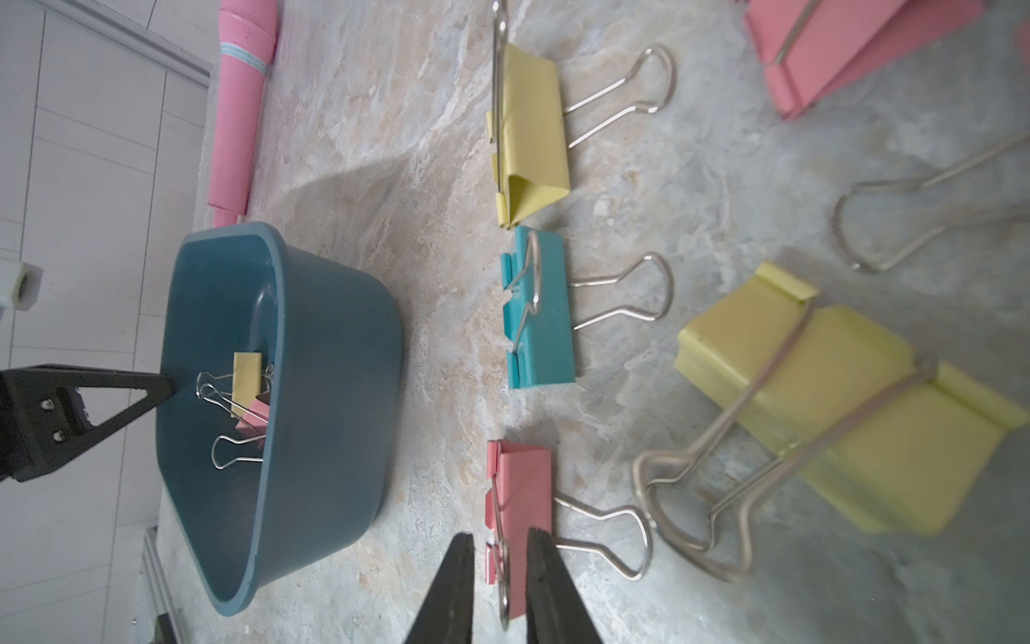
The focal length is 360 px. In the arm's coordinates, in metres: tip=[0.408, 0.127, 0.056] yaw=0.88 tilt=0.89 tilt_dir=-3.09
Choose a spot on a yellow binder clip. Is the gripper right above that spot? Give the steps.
Yellow binder clip: at (523, 119)
Going straight down, the gripper lands at: (575, 511)
Error right in the picture: about -0.003 m
Error up in the picture: about 0.126 m
Picture right, in the arm's axes = (cos(yaw), sin(yaw)) = (cos(0.88), sin(0.88)) = (0.637, 0.771)
Picture up, in the arm's axes = (-sin(yaw), cos(yaw)) = (-0.771, 0.637)
Move = error right * picture right + error up * picture up = -0.003 * (0.637, 0.771) + 0.126 * (-0.771, 0.637) = (-0.099, 0.078) m
Target = tip + move = (0.408, 0.127) + (-0.099, 0.078) = (0.309, 0.205) m
Length of the move = sqrt((-0.099)^2 + 0.078^2) = 0.126 m
Lined up (within 0.02 m)? 0.126 >= 0.02, so no
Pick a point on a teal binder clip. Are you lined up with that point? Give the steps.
Teal binder clip: at (538, 316)
Going straight down, the gripper lands at: (575, 511)
Error right in the picture: about -0.002 m
Error up in the picture: about 0.062 m
Picture right, in the arm's axes = (cos(yaw), sin(yaw)) = (cos(0.88), sin(0.88)) = (0.637, 0.771)
Picture up, in the arm's axes = (-sin(yaw), cos(yaw)) = (-0.771, 0.637)
Move = error right * picture right + error up * picture up = -0.002 * (0.637, 0.771) + 0.062 * (-0.771, 0.637) = (-0.049, 0.038) m
Target = tip + move = (0.408, 0.127) + (-0.049, 0.038) = (0.359, 0.165) m
Length of the move = sqrt((-0.049)^2 + 0.038^2) = 0.062 m
Lined up (within 0.02 m)? 0.062 >= 0.02, so no
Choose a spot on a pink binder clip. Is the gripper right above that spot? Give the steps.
Pink binder clip: at (821, 41)
Going straight down, the gripper lands at: (575, 511)
Error right in the picture: about 0.074 m
Error up in the picture: about 0.112 m
Picture right, in the arm's axes = (cos(yaw), sin(yaw)) = (cos(0.88), sin(0.88)) = (0.637, 0.771)
Picture up, in the arm's axes = (-sin(yaw), cos(yaw)) = (-0.771, 0.637)
Move = error right * picture right + error up * picture up = 0.074 * (0.637, 0.771) + 0.112 * (-0.771, 0.637) = (-0.039, 0.128) m
Target = tip + move = (0.408, 0.127) + (-0.039, 0.128) = (0.369, 0.255) m
Length of the move = sqrt((-0.039)^2 + 0.128^2) = 0.134 m
Lined up (within 0.02 m)? 0.134 >= 0.02, so no
